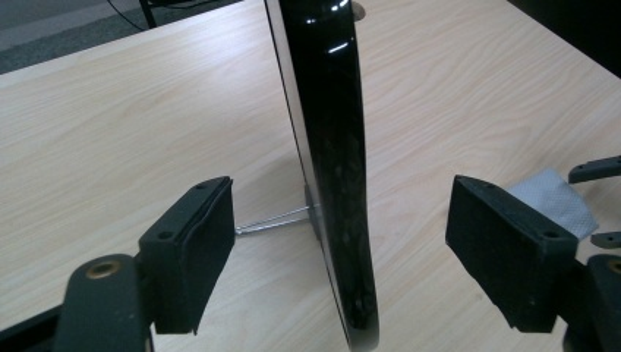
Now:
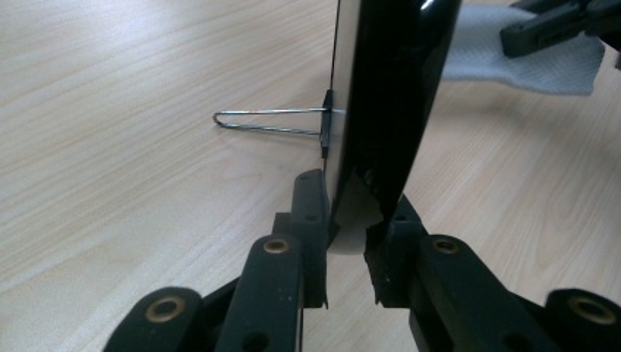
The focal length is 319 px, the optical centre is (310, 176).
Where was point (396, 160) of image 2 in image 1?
on the gripper
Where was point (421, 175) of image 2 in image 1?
hidden
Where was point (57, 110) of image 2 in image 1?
[257, 182]
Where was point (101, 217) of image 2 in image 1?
[287, 257]
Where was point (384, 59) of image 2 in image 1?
on the gripper
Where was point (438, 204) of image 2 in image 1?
hidden
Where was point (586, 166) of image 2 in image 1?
out of view
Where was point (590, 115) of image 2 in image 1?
out of view
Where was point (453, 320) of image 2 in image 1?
on the gripper
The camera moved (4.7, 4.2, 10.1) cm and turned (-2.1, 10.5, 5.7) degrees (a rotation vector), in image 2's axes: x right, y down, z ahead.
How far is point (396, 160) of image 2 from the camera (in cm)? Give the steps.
Same point in image 1: it moves with the camera, so can't triangulate
Depth ≈ 6.3 cm
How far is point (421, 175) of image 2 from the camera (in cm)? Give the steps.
Same point in image 1: hidden, so can't triangulate
Depth ≈ 22.4 cm
